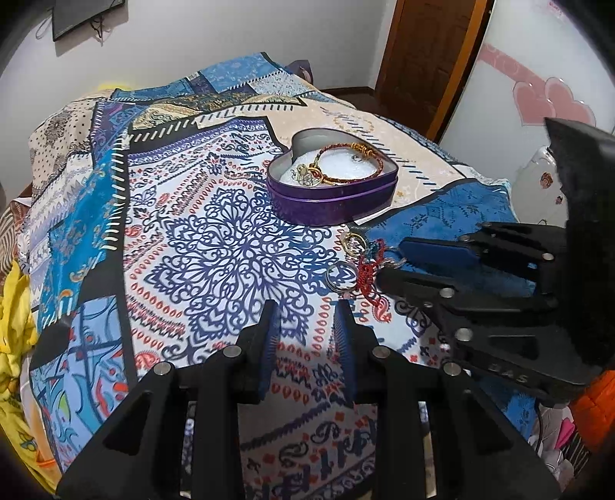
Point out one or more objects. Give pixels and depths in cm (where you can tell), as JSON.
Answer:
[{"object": "silver ring", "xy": [339, 274]}, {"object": "patterned bedspread", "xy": [214, 239], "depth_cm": 15.8}, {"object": "wooden door", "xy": [426, 53]}, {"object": "purple heart-shaped tin", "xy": [334, 199], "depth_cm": 15.5}]

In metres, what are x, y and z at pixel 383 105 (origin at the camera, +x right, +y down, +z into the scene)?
(0.666, -1.263, 1.753)

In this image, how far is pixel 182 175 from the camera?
186mm

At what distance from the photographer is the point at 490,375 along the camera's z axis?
60 mm

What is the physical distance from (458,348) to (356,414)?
0.058 meters

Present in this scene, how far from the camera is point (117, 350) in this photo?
8.3cm

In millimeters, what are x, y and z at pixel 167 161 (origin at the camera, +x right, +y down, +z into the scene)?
(-142, -87, 195)

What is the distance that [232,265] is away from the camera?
146 mm

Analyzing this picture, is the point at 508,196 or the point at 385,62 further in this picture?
the point at 385,62

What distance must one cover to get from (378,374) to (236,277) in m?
0.101

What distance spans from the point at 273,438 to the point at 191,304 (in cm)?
8.6

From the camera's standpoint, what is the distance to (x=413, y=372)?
0.063 metres

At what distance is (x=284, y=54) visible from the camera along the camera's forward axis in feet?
3.798

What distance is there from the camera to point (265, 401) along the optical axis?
0.083 meters

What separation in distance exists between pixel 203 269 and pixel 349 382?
0.113m

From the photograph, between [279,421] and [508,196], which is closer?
[279,421]

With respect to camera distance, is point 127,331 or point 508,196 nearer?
point 127,331

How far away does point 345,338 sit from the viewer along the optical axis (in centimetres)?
8.7
